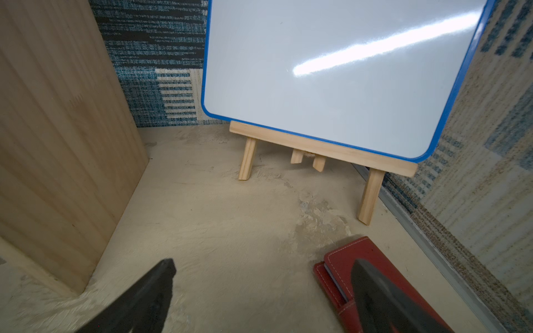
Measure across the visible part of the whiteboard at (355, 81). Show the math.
Actual size ≈ 30.1 cm
Edge pixels: (203, 81), (462, 81)
Size in the image = 462 - 203 = 259 px
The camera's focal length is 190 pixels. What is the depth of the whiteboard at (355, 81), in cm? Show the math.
Depth = focal length * actual size / size in the image = 190 * 30.1 / 259 = 22.1 cm
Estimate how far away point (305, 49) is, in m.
0.22
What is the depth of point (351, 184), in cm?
30.6
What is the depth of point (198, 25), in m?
0.38
